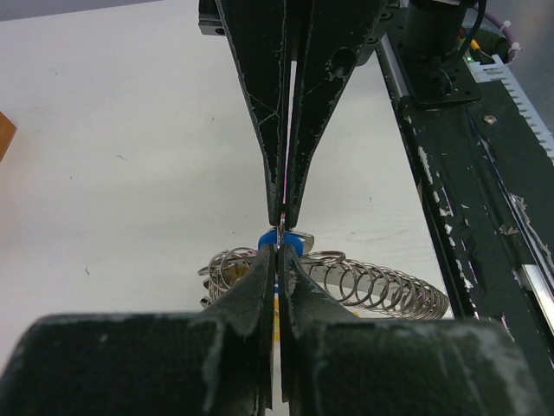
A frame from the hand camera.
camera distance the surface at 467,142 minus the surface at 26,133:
-8.5cm
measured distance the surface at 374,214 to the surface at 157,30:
45.0cm
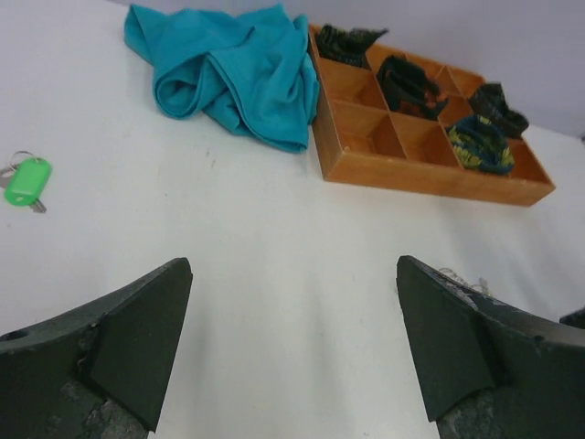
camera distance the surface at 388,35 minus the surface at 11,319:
32.1cm
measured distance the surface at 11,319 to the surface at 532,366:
29.1cm
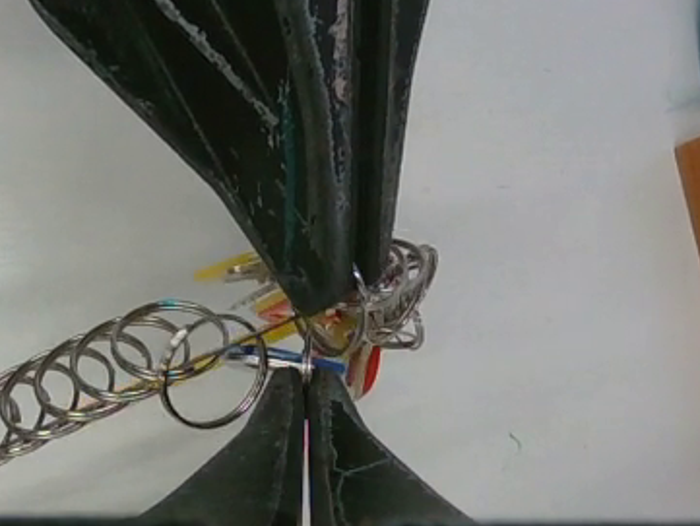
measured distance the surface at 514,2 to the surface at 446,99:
7.3cm
